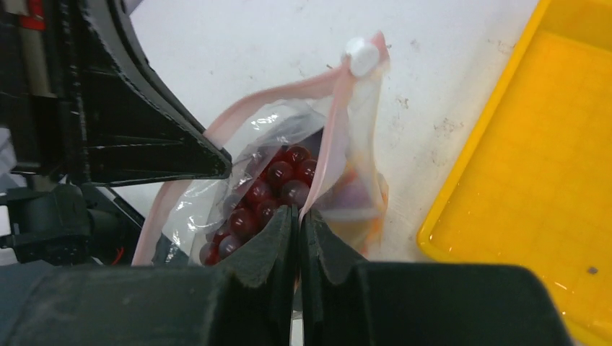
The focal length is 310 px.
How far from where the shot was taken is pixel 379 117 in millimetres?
441

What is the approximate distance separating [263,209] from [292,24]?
414mm

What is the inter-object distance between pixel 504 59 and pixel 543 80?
0.055m

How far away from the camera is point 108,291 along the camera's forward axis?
0.105ft

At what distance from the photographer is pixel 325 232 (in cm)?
10.5

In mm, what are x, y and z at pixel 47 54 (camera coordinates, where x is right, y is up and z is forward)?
(-111, 52, 135)

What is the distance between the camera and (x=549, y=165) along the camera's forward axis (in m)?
0.383

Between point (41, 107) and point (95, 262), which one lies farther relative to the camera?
point (95, 262)

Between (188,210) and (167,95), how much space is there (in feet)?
0.247

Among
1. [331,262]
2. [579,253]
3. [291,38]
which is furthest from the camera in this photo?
[291,38]

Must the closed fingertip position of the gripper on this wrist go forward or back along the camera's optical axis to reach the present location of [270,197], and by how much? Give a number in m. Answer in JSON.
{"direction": "forward", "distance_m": 0.045}

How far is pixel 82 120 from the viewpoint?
0.507 feet

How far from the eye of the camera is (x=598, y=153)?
37.6cm

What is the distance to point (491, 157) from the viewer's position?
397 millimetres

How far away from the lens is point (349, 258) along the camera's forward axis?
0.084 m

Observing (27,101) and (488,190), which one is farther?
(488,190)

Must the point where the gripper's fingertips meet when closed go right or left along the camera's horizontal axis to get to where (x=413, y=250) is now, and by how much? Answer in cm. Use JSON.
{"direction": "right", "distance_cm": 13.9}

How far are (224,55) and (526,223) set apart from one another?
1.622 ft

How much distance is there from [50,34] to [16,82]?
26mm

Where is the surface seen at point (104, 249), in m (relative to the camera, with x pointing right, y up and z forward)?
(-0.273, -0.106, 0.424)

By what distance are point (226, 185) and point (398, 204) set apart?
0.872 ft

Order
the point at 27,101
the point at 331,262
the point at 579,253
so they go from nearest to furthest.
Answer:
the point at 331,262 → the point at 27,101 → the point at 579,253

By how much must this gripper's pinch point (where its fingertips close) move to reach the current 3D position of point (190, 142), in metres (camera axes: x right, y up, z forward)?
(-0.064, 0.036, 0.036)

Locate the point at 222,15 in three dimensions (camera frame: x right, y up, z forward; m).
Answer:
(-0.141, 0.273, 0.540)

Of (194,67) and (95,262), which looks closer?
(95,262)

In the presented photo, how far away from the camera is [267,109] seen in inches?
7.62

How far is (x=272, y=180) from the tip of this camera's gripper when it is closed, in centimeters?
5.1
